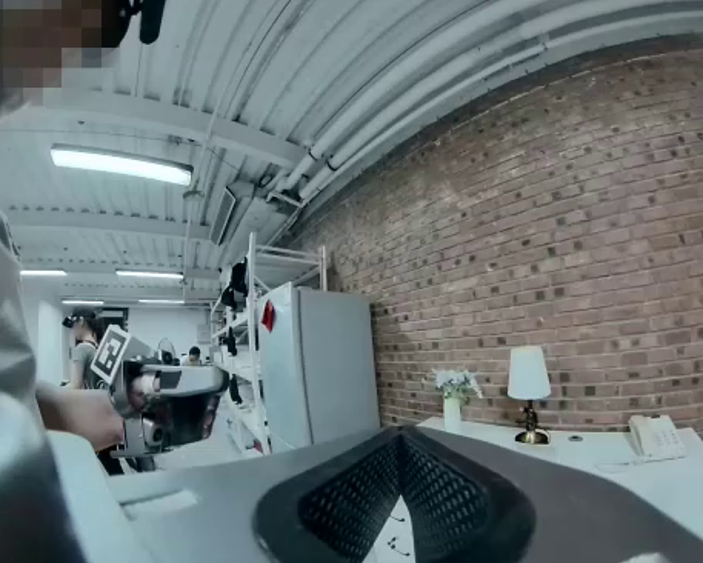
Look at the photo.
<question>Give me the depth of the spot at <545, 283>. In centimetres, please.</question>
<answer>74.7</answer>
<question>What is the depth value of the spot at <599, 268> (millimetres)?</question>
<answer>578</answer>
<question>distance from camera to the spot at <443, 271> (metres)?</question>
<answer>1.165</answer>
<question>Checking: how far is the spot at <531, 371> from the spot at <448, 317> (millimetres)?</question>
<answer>538</answer>
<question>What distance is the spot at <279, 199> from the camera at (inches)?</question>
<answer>94.1</answer>
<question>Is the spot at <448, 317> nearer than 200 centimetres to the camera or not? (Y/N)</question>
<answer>Y</answer>
